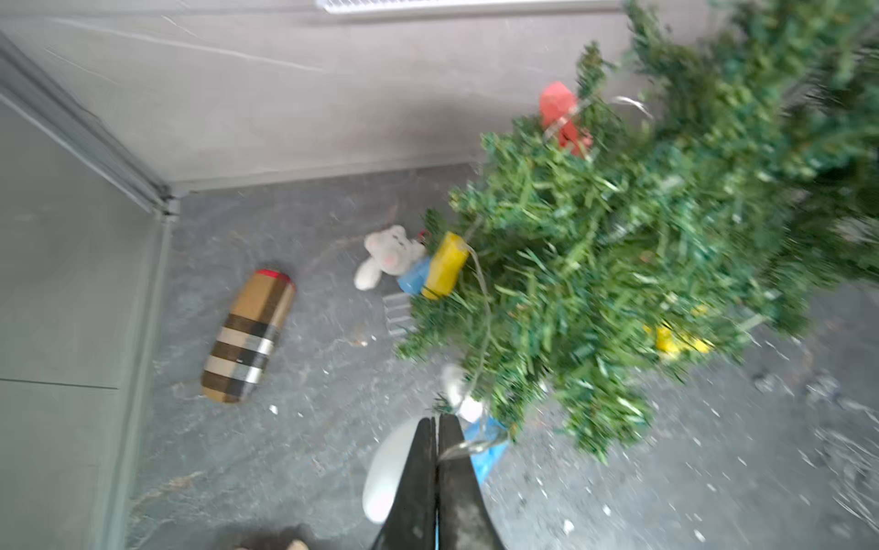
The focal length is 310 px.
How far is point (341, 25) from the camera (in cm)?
37.1
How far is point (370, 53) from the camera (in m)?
0.405
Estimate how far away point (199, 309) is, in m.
0.428
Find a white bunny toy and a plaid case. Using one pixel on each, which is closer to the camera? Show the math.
White bunny toy: pixel (395, 253), depth ≈ 43.4 cm
Plaid case: pixel (245, 342), depth ≈ 38.1 cm
Comparison: 38.1 < 43.4
Answer: plaid case
